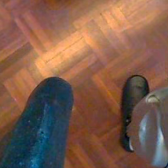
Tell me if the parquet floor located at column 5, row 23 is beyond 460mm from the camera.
yes
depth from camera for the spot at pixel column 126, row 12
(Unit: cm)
63.9cm
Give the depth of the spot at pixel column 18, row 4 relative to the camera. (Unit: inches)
26.4in
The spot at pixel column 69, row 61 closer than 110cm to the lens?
yes
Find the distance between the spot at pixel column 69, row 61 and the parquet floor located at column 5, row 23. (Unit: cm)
20.5cm
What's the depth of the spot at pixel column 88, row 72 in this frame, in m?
0.657m
